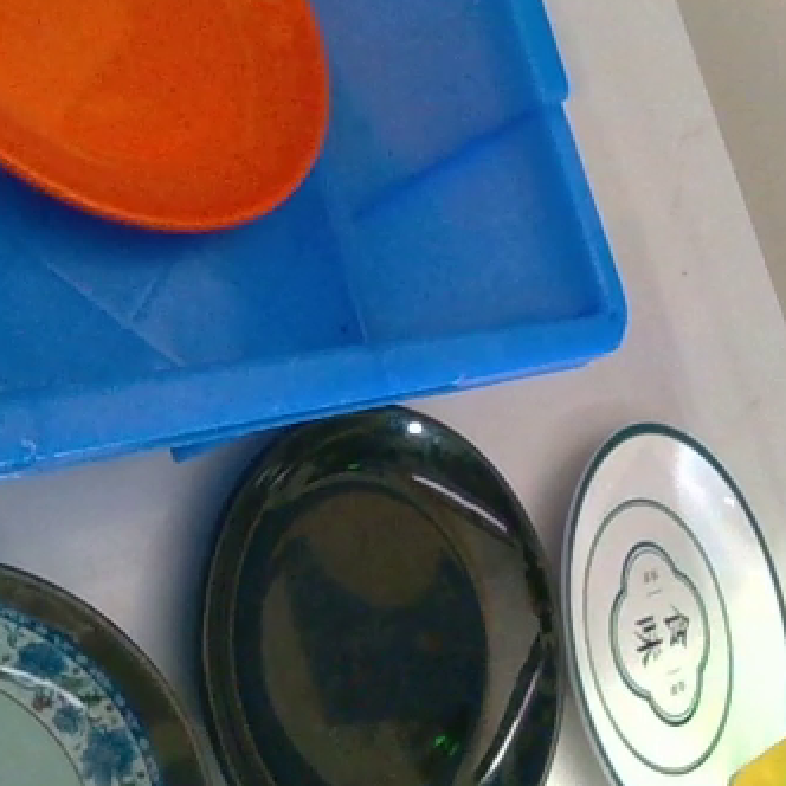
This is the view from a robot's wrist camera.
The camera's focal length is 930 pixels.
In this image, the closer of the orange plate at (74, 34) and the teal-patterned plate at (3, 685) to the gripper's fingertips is the teal-patterned plate.
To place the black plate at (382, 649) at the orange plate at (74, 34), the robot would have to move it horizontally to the left in the image.
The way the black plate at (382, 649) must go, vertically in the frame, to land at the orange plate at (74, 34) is up.
